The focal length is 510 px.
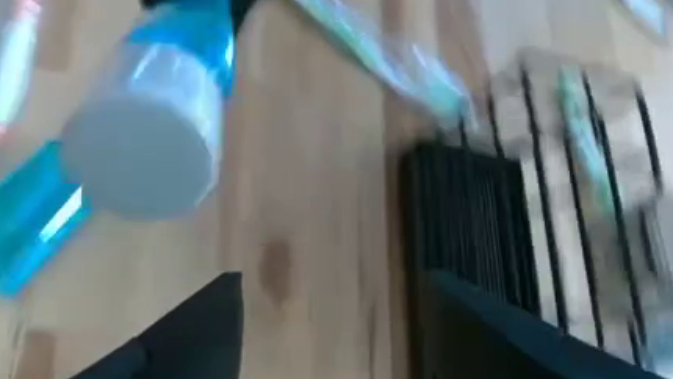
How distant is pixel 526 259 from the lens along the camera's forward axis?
30.9 cm

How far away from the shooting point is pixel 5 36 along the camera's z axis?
232mm

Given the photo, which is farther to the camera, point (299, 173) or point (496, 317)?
point (299, 173)

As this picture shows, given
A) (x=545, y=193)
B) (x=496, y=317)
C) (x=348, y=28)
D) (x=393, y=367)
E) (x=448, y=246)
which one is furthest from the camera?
(x=545, y=193)

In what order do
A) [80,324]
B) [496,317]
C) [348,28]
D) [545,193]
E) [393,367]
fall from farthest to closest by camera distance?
[545,193], [348,28], [393,367], [80,324], [496,317]

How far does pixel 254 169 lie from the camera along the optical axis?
0.269m

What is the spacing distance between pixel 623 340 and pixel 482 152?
0.151 m

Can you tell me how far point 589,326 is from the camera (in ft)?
1.081

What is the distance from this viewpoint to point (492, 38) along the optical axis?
381 mm

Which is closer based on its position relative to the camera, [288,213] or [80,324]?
[80,324]

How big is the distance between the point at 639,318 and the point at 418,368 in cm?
17.4

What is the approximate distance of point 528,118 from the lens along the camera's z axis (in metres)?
0.369

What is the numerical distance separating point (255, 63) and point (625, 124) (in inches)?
11.61

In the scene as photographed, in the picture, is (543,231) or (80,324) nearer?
(80,324)

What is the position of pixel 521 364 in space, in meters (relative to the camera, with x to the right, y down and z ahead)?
(0.025, 0.023, 0.069)

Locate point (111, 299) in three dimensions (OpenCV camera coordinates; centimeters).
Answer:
(-10.2, 5.0, 21.9)

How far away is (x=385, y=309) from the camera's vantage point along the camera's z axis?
0.274 meters

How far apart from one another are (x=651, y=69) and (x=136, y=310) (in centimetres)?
44.9

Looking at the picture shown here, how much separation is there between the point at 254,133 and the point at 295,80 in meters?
0.045

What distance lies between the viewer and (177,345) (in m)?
0.068

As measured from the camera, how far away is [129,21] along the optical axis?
0.876 ft

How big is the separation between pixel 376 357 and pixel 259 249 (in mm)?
83

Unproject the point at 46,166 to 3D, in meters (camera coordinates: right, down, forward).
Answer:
(-0.127, -0.010, 0.210)
